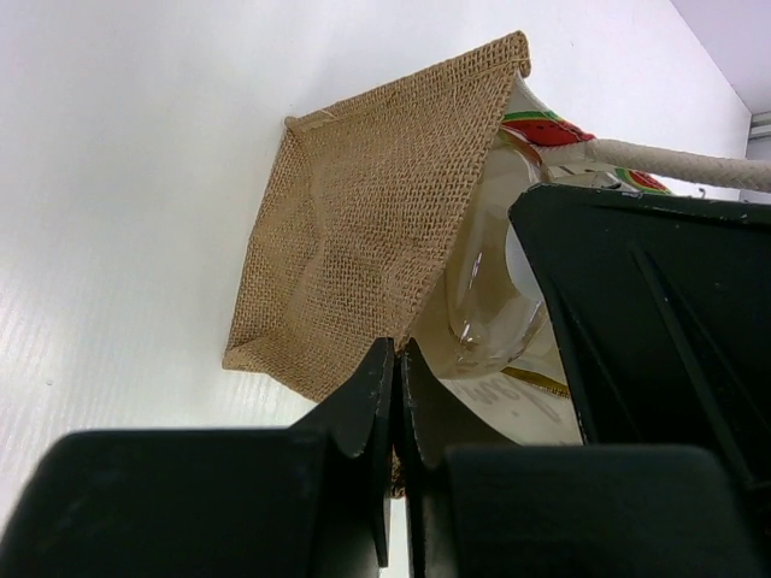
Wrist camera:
hand lateral shift for the canvas bag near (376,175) - left by 7 millimeters
the canvas bag ahead of fingertips along the gripper's pointing direction - 57 millimeters
